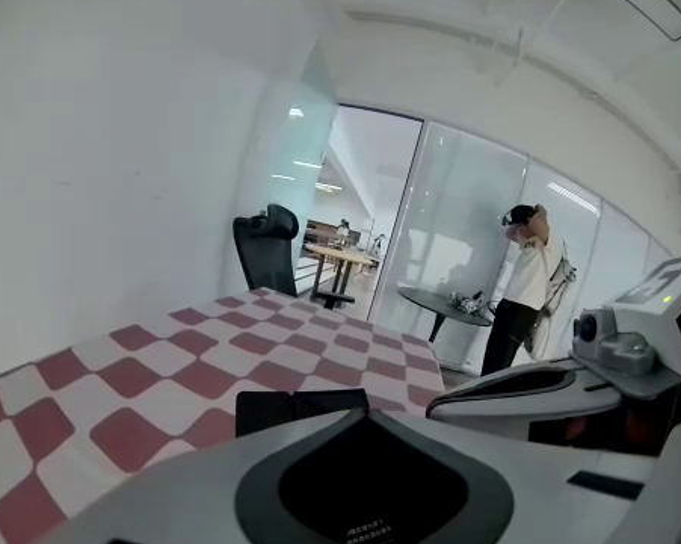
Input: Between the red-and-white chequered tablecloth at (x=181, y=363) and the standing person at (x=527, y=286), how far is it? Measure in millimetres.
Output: 1708 mm
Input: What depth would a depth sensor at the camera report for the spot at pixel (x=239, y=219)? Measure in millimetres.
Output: 988 mm
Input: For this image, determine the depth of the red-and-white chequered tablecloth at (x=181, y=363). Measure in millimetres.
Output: 308 mm
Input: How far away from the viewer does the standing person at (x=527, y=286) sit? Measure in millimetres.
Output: 1200 mm
